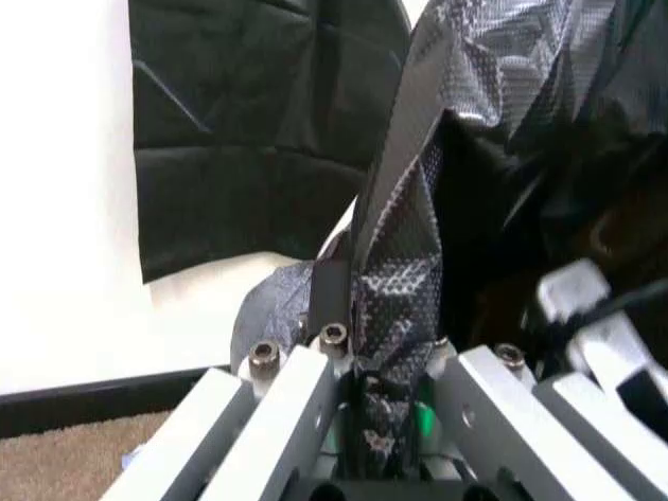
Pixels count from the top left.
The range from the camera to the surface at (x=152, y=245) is 37 centimetres.
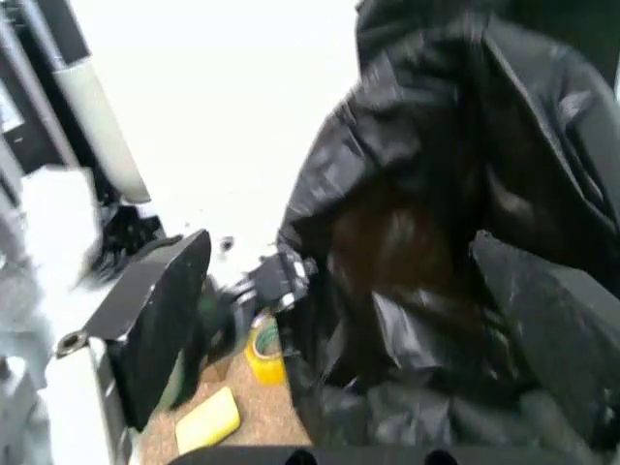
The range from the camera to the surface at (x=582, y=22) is 34 centimetres.
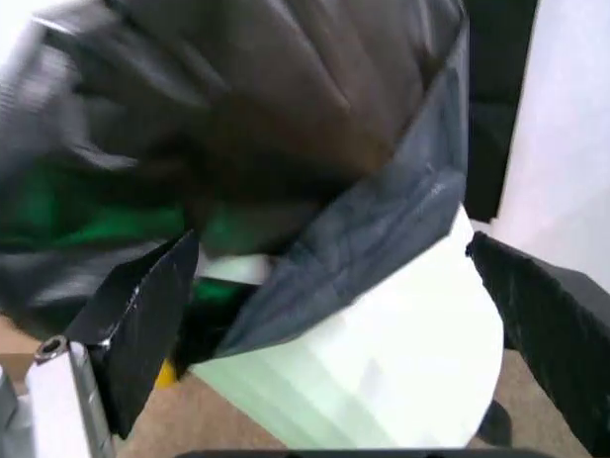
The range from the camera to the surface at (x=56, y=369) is 6 centimetres.
